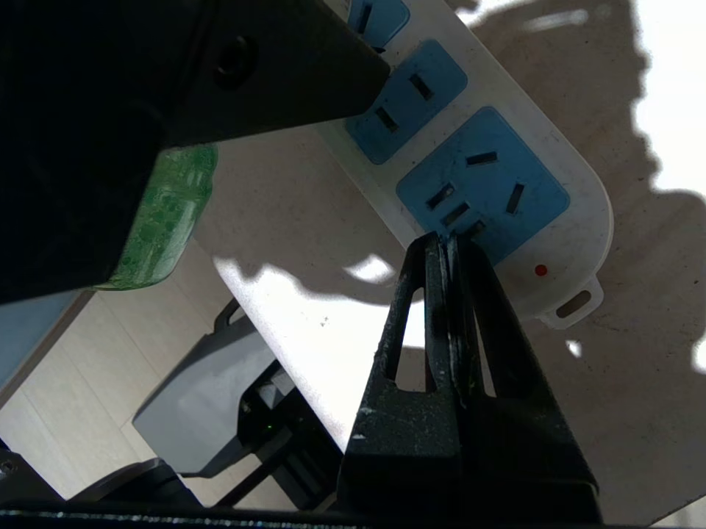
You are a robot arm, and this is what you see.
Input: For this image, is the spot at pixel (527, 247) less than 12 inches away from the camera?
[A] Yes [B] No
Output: A
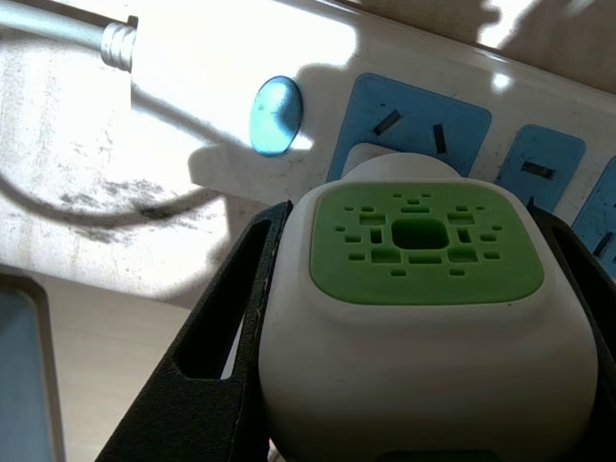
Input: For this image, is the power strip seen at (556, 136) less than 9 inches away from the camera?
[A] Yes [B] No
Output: A
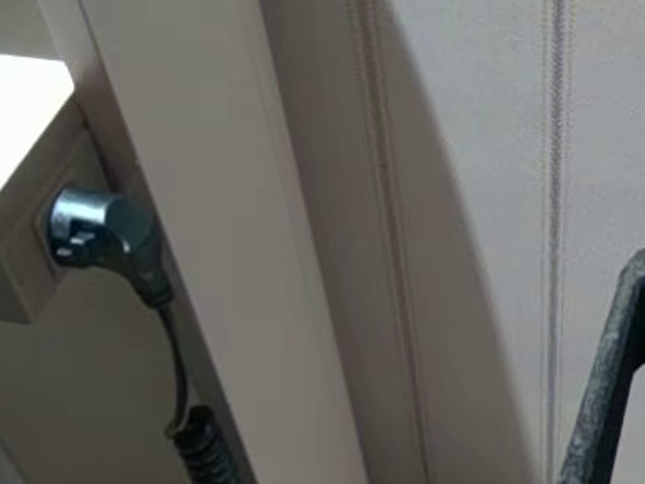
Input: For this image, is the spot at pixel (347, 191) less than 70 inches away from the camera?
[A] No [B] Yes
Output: B
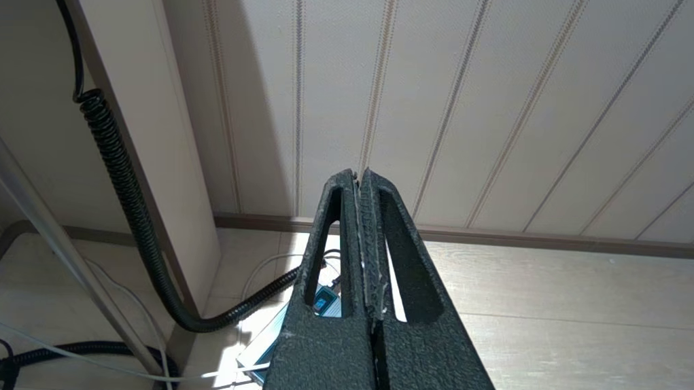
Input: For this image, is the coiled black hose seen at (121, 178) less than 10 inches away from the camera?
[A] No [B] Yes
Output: A
